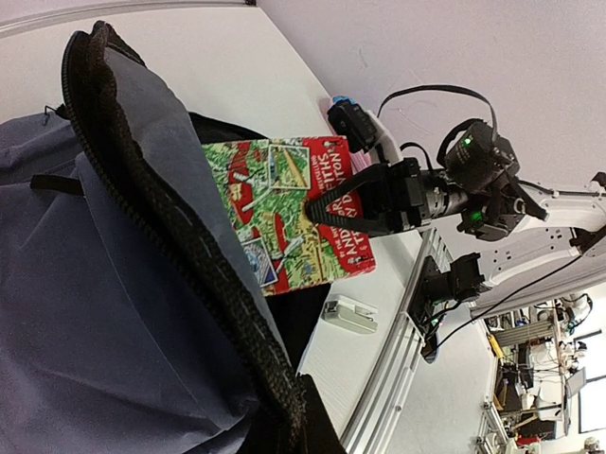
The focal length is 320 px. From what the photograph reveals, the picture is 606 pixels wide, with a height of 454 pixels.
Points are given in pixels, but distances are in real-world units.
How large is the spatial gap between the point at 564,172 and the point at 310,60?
2.135ft

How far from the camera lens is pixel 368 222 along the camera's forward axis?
279 millimetres

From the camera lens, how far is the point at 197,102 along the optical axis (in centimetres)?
43.0

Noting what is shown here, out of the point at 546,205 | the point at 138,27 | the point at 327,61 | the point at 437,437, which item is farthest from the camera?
the point at 327,61

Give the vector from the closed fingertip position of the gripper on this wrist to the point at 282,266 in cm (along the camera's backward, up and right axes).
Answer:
(-17.0, 1.5, -1.0)

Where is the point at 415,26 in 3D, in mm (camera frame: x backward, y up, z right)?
(-561, 408, 253)

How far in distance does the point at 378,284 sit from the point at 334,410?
24.8cm

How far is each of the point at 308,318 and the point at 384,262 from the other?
0.296 meters

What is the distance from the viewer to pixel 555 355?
233.6cm

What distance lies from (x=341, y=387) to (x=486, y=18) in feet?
2.363

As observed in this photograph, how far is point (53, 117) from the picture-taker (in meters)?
0.248

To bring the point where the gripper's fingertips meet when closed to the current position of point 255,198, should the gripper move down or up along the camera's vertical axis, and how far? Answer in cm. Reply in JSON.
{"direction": "up", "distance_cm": 7.1}

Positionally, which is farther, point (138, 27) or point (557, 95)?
point (557, 95)

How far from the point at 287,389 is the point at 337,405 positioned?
406 mm

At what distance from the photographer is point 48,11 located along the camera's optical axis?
11.74 inches

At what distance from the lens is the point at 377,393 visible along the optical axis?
0.453 meters

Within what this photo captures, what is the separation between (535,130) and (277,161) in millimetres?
602

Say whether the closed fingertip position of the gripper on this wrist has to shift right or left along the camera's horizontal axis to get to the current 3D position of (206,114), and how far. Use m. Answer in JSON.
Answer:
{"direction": "left", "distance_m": 0.126}

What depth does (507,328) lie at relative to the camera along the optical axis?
262.6cm

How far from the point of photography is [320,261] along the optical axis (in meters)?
0.274

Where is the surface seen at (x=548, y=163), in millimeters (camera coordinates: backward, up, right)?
(-548, 128, 557)

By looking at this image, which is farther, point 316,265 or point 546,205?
point 546,205

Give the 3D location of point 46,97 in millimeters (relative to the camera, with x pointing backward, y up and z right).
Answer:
(-275, 141, -284)

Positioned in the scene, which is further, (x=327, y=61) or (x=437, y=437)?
(x=327, y=61)

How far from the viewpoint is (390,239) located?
0.652 meters

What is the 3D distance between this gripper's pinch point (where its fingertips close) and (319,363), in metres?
0.352

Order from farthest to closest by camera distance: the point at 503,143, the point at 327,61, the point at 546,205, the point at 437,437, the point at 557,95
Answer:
the point at 327,61 > the point at 437,437 > the point at 557,95 > the point at 546,205 > the point at 503,143
